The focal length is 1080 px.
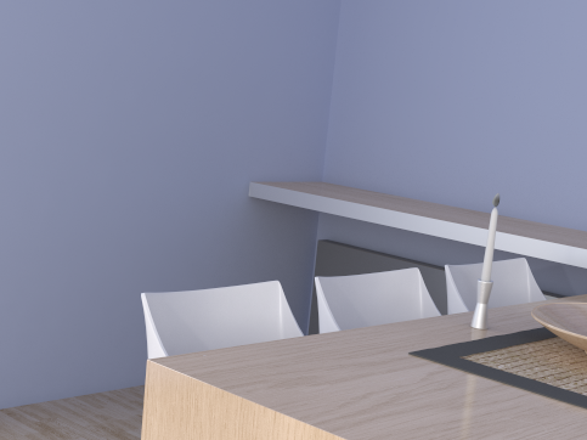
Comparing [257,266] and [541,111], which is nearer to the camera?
[541,111]

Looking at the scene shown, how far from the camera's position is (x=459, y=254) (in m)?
4.45

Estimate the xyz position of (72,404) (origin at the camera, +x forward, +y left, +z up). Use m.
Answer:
(4.07, 0.84, -0.70)

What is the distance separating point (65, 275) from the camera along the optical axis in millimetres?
4038

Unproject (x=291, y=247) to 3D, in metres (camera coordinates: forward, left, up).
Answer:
(4.90, 0.01, -0.13)

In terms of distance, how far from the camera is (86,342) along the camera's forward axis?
13.6 feet

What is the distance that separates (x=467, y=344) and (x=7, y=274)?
1955 mm

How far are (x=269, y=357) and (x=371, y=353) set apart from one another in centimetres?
26

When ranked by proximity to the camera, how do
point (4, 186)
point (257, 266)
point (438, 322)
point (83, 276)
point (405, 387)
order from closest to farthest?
point (405, 387) < point (438, 322) < point (4, 186) < point (83, 276) < point (257, 266)

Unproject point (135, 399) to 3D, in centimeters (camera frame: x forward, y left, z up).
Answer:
(420, 62, -71)

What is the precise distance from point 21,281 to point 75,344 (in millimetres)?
369

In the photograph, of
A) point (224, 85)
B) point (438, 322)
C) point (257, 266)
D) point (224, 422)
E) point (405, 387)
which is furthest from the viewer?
point (257, 266)

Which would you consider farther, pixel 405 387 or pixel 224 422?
pixel 405 387

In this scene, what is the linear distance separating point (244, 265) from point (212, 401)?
2698 millimetres

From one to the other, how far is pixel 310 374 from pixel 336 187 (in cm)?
265

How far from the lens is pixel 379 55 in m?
4.73

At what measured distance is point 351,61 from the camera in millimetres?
4838

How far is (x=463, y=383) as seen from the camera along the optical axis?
7.23ft

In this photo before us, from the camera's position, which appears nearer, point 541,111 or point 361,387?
point 361,387

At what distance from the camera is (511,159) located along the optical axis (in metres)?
4.28

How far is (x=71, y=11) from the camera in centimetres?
389

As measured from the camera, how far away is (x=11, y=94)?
3.76 metres

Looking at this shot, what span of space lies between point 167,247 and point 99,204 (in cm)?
39
